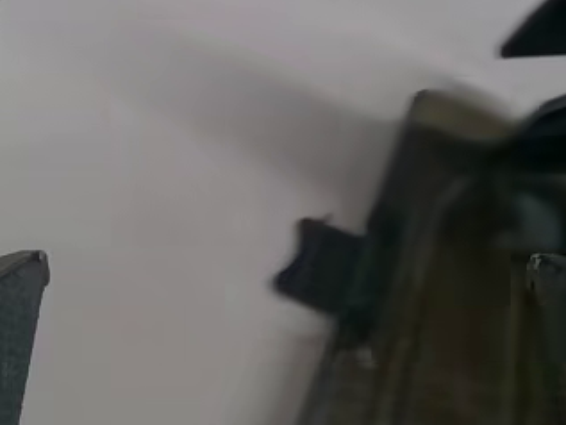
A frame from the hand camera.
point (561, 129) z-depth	25.3 cm
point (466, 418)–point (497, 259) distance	6.3 cm
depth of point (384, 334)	20.1 cm
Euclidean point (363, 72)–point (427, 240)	10.1 cm
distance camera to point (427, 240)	23.1 cm
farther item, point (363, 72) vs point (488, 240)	point (363, 72)
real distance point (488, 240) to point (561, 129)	4.9 cm
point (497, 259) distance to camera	23.4 cm
